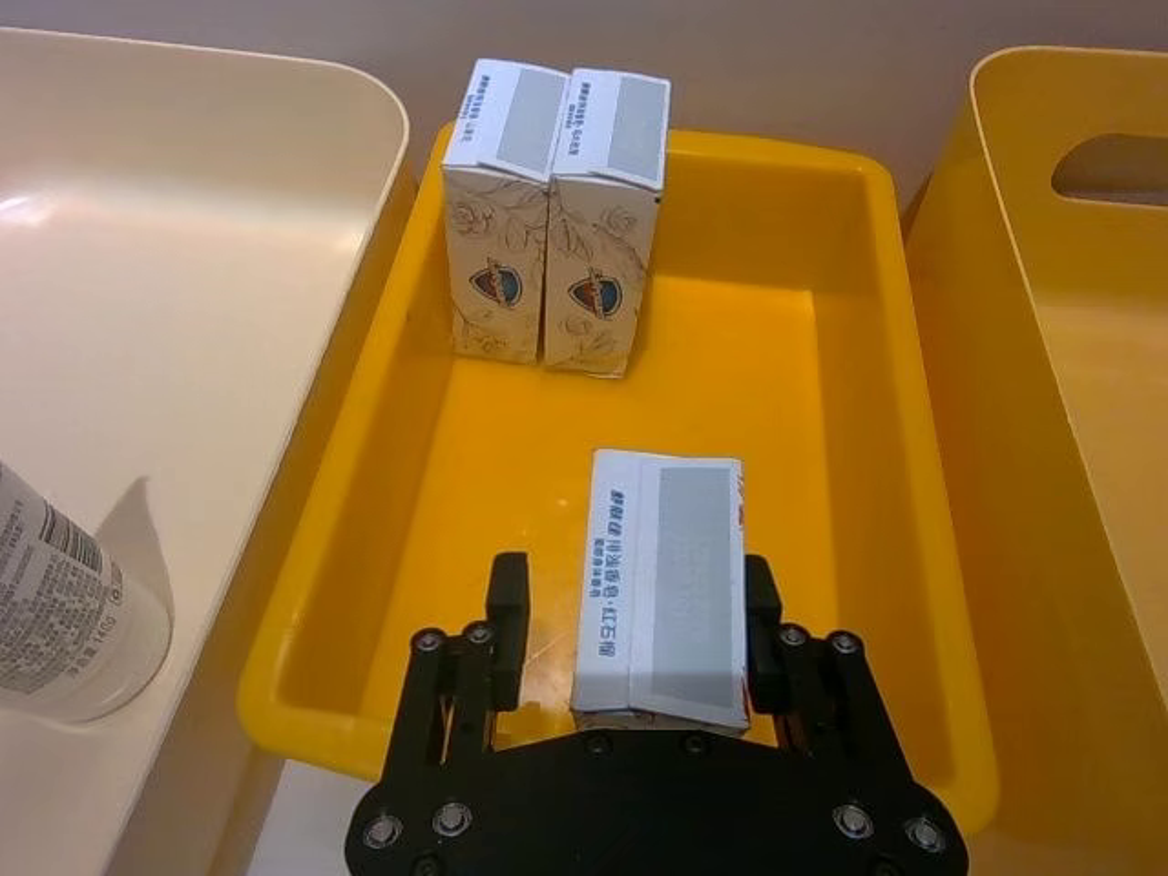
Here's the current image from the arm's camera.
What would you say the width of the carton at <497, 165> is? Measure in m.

0.034

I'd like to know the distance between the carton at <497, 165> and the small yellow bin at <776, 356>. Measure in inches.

6.1

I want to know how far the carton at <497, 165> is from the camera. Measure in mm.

226

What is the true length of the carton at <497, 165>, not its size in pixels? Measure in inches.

4.3

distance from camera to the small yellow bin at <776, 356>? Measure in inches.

12.5

